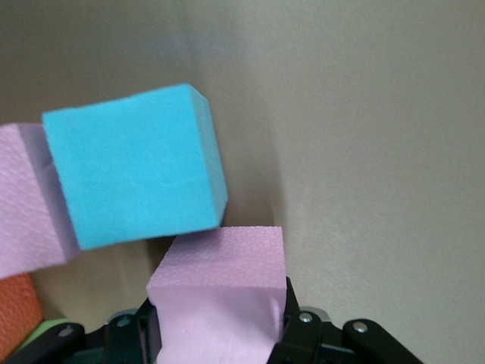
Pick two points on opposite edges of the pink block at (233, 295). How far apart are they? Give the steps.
True span ≈ 5.6 cm
Edges: (148, 295), (285, 295)
Span in pixels = 285 - 148 = 137 px
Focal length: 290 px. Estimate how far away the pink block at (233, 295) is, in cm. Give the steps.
Distance = focal length × true span / span in pixels = 290 × 5.6 / 137 = 11.9 cm
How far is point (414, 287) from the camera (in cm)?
19.1
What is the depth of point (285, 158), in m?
0.178
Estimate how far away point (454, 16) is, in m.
0.165
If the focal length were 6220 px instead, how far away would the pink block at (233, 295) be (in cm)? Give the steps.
Distance = focal length × true span / span in pixels = 6220 × 5.6 / 137 = 254.2 cm
